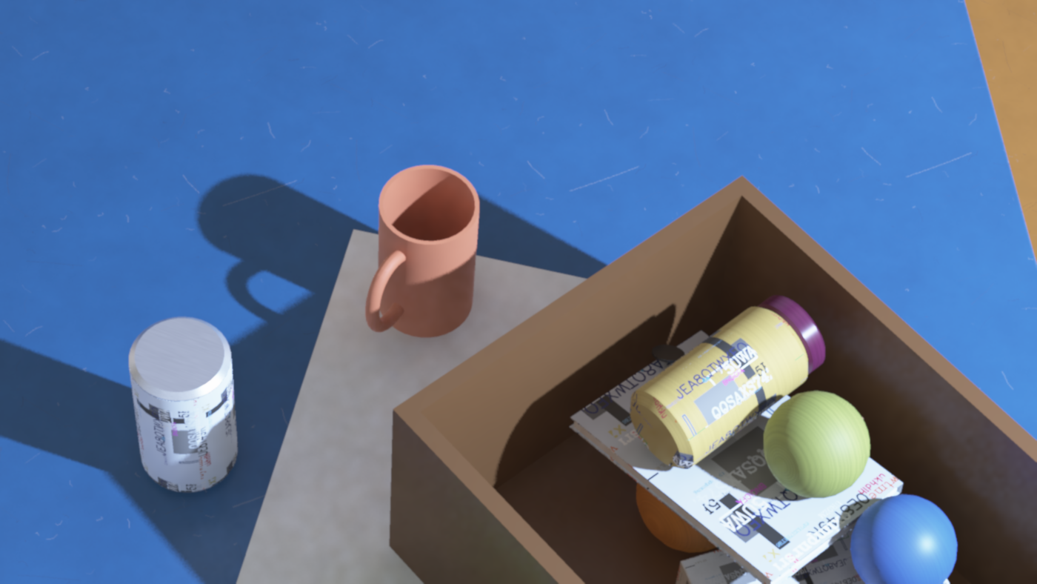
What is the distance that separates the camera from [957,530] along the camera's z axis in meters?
1.615

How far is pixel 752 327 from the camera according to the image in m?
1.560

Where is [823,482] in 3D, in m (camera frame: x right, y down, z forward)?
(0.191, 0.120, 1.516)

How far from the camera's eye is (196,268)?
69.26 inches

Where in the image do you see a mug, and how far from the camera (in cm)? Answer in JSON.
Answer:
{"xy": [421, 270], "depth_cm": 166.8}

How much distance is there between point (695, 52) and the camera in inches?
75.18

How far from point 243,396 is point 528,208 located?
0.267m

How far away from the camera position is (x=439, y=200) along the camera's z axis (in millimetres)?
1711

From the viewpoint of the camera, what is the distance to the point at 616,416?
1.598m

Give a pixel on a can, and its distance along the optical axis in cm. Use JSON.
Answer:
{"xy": [184, 403], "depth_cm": 155.5}

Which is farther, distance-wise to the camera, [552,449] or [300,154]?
[300,154]

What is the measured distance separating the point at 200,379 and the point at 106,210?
0.274m

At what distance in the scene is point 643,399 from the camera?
60.57 inches

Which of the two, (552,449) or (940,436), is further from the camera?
(552,449)

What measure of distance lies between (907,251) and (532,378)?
372 mm

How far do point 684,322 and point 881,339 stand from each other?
0.568 feet

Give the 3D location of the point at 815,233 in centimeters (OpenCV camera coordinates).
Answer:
(22.2, -4.4, 181.0)

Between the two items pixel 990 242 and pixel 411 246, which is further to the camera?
pixel 990 242

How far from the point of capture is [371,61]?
188.5cm
